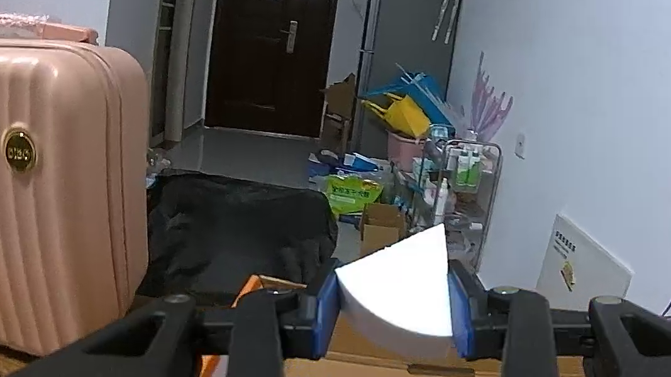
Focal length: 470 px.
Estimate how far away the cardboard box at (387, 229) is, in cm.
206.8
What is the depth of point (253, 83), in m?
4.426
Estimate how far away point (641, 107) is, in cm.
105.0
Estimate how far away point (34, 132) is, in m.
0.220
